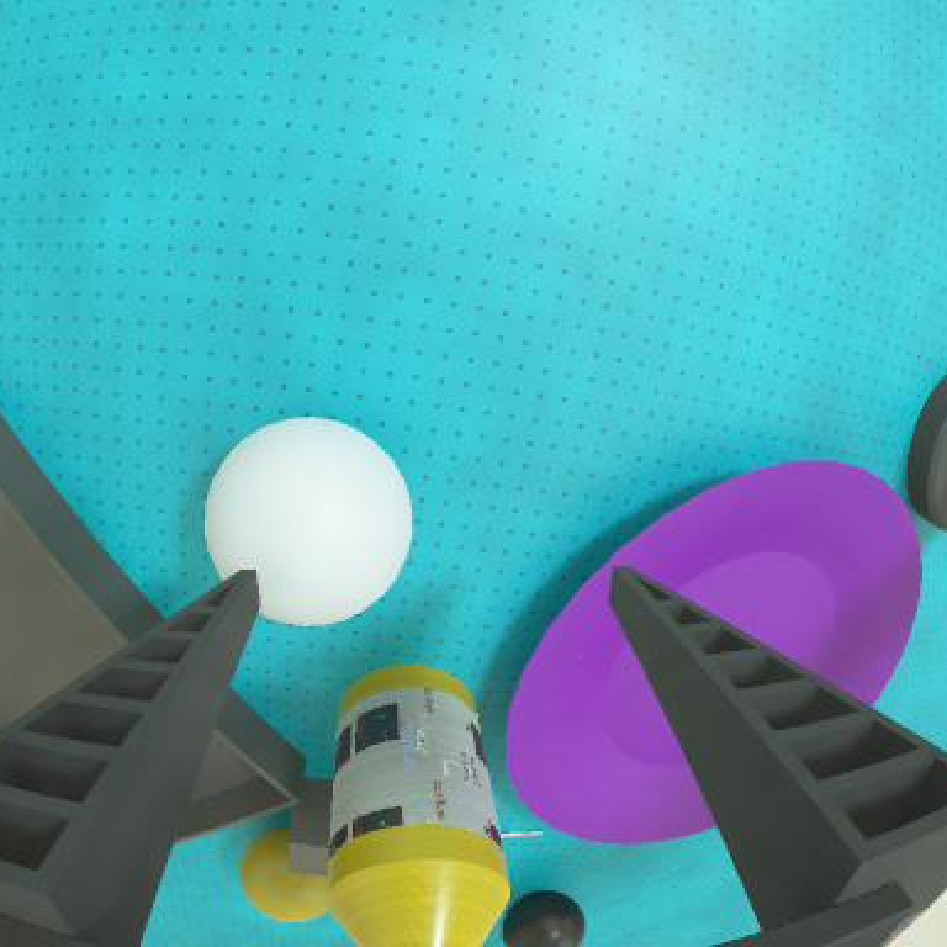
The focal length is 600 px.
Input: Say the move that gets the fingers lined up with the ball at (279,884). Report lengths in centimetres. A rough figure will do. Leave out the unit. Positive means right and up.
Output: [-7, -19]
Input: From the fingertips, how would one move along the gripper's axes to arrive at the spot at pixel (6,422)? Report lengths in centimetres. A rough figure will do. Leave out the unit. Count right and up and forward as positive.
Output: [-17, 4, 6]
Input: Relative to the gripper's current aim, how far over and up or down is the ball at (309,519)? Report lengths in centimetres. A rough figure will do. Leave out the unit. Count right and up as positive.
Output: [-3, 2]
Input: In the wrist camera's image, what's the vertical gap between the ball at (543,921) and the gripper's pointing direction? Report lengths in centimetres. A rough figure will do. Leave out the unit. Count up as positive.
Output: -28
Input: Does the tray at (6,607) lie left or right of the jaws?
Output: left
